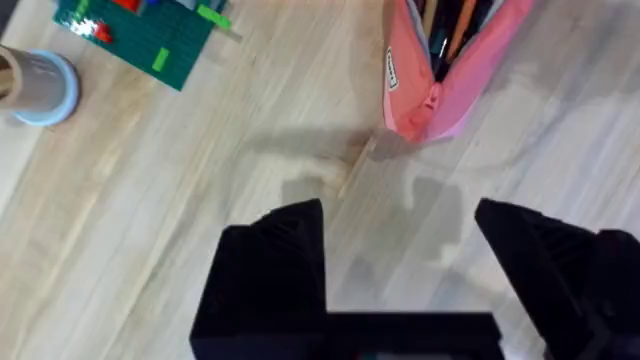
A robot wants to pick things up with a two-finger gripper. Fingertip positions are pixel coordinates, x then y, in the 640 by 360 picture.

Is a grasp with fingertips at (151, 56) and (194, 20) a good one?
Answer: No

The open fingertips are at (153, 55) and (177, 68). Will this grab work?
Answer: Yes

